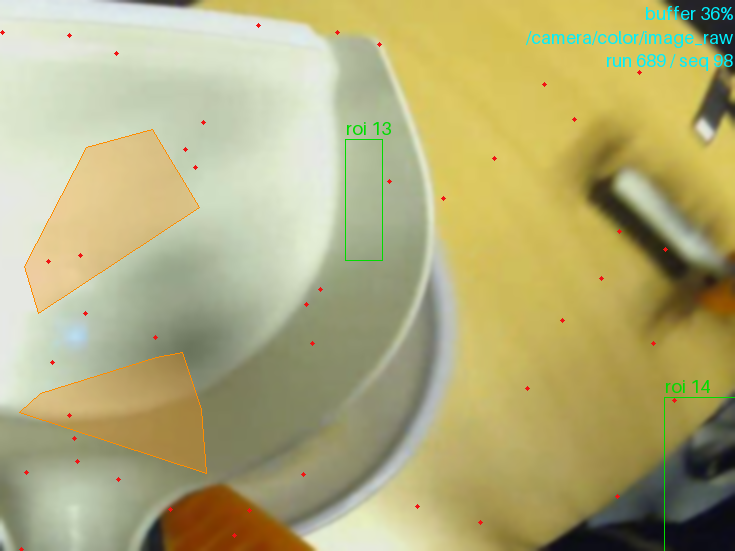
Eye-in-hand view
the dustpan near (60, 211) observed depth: 12.3cm
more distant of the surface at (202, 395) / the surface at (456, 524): the surface at (456, 524)
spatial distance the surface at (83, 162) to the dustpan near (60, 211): 1.5cm
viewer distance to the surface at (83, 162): 12.6cm
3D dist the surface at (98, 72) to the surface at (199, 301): 7.1cm
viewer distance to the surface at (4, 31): 10.7cm
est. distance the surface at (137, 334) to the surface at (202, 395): 2.4cm
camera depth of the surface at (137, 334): 13.2cm
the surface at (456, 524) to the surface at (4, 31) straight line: 45.0cm
